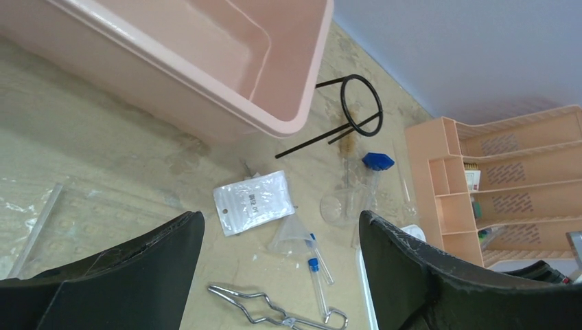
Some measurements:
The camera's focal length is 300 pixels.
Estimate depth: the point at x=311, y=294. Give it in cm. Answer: 41.8 cm
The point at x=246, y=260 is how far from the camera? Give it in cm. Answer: 36.4 cm
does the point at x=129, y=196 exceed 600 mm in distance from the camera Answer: no
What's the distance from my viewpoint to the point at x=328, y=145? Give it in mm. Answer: 503 mm
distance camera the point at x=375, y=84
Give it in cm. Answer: 63.9 cm
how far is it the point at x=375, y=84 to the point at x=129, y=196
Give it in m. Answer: 0.527 m
